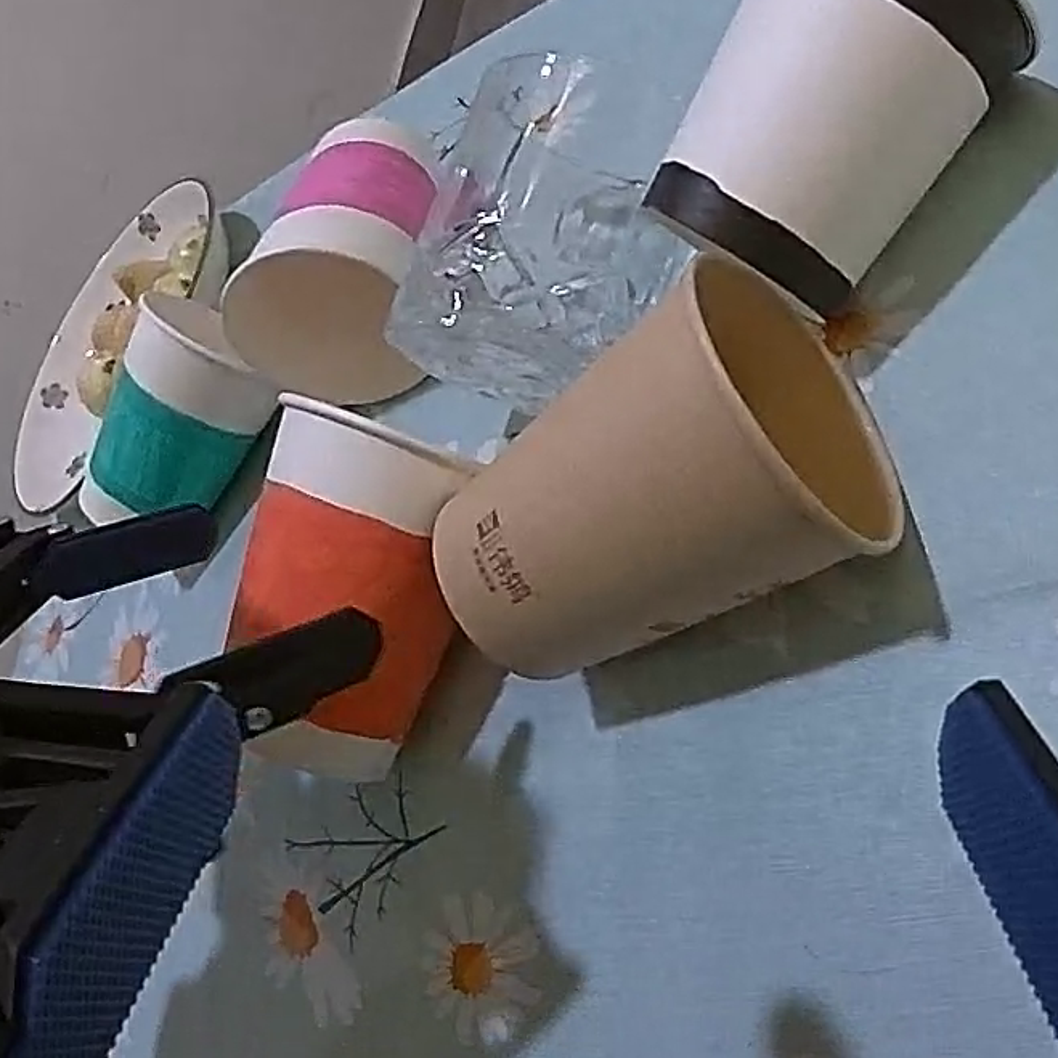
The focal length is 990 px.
the teal-banded cup at (185,419) or the paper cup at (712,463) in front: the paper cup
the paper cup at (712,463) length: 9.9 cm
spatial distance the paper cup at (712,463) to the teal-banded cup at (185,419): 25.2 cm
the paper cup at (712,463) width, estimated: 5.5 cm
